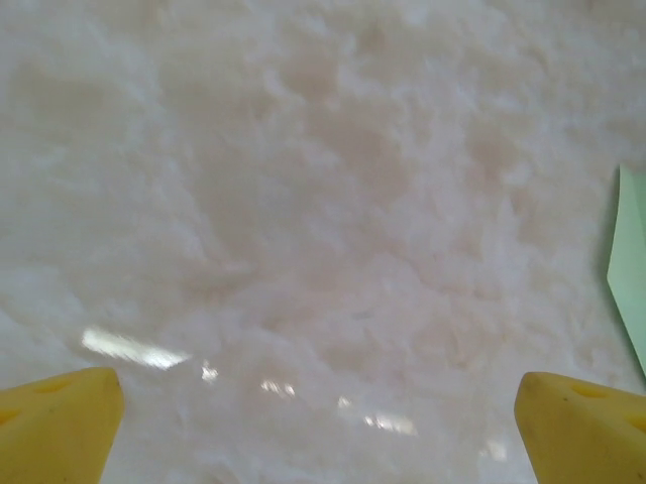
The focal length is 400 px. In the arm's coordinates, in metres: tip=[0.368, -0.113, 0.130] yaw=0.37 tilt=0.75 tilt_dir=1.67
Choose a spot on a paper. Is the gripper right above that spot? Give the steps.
Paper: at (627, 271)
Spot straight below the gripper: (262, 368)
Gap right in the image ≈ 0.243 m
Gap up in the image ≈ 0.061 m
Image right, in the arm's axes = (cos(yaw), sin(yaw)) = (cos(0.37), sin(0.37)) = (0.932, 0.362)
Image up, in the arm's axes = (-sin(yaw), cos(yaw)) = (-0.362, 0.932)
Move = gap right × image right + gap up × image up = 0.243 × (0.932, 0.362) + 0.061 × (-0.362, 0.932) = (0.204, 0.145) m
New position = tip + move = (0.368, -0.113) + (0.204, 0.145) = (0.572, 0.032) m
Distance to move = √(0.204² + 0.145²) = 0.250 m
Lined up (within 0.02 m)? 0.250 ≥ 0.02, so no
